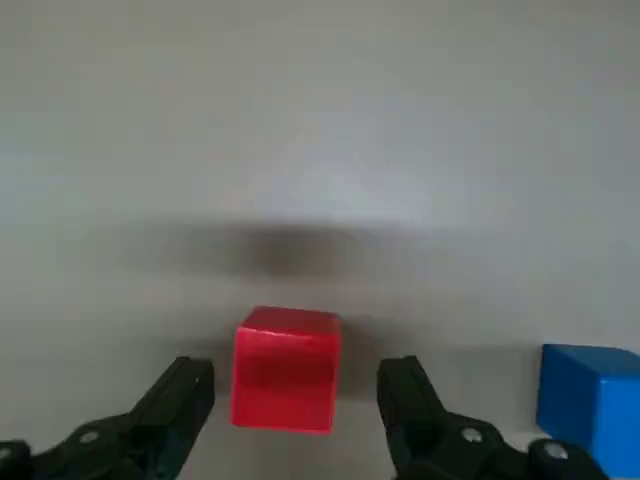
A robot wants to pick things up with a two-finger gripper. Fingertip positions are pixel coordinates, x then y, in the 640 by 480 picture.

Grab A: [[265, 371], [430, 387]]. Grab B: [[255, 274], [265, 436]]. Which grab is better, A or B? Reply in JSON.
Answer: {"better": "B", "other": "finger_hits_object"}

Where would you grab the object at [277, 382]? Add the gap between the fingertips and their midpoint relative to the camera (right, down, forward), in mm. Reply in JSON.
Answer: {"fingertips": [[223, 352], [356, 364]], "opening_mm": 69, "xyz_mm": [-17, 59, 199]}

